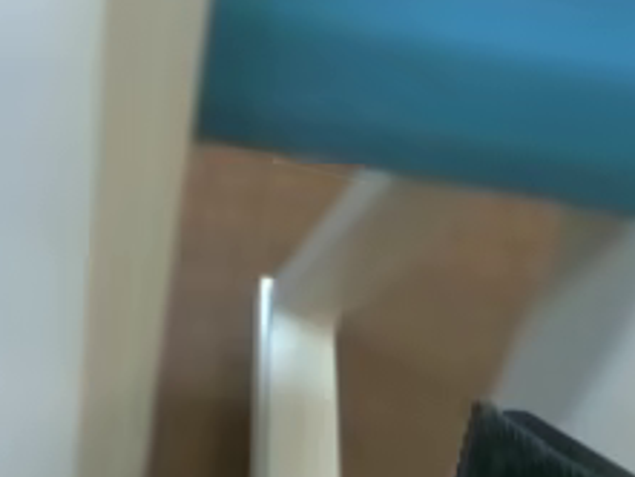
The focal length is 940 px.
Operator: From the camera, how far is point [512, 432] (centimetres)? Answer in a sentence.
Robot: The distance between the camera and point [512, 432] comes out to 10.0 cm.
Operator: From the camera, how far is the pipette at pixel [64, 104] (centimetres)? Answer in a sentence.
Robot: The depth of the pipette at pixel [64, 104] is 8.0 cm.
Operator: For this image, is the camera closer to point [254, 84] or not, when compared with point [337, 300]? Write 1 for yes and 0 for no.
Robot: 1
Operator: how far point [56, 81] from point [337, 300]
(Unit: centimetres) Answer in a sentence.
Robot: distance from point [56, 81] to point [337, 300] is roughly 25.4 cm
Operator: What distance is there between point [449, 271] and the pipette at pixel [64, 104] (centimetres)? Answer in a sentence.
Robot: The distance separating point [449, 271] and the pipette at pixel [64, 104] is roughly 31.7 cm.
